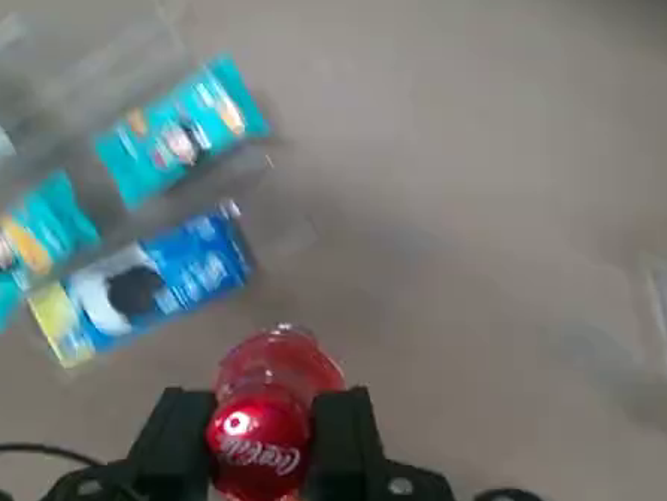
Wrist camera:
Q1. How far does the camera sit from the surface at (60, 416)? (in cm)
A1. 58

Q2. Quick check: how far is the surface at (26, 88) from the surface at (60, 416)? (in cm)
A2. 33

Q3. The surface at (391, 260): less than 30 centimetres from camera? Reply YES or NO.
A3. NO

Q4. i need the depth for the surface at (26, 88)
(in cm)
A4. 52

Q5. Please estimate how far the surface at (451, 307) lies from the surface at (452, 196). (in cm)
A5. 11

Q6. How far back from the lens is the surface at (617, 278)? (in cm)
A6. 56

Q7. Is the gap between the camera and the surface at (160, 158) smaller than 30 centimetres? Reply YES or NO.
A7. NO

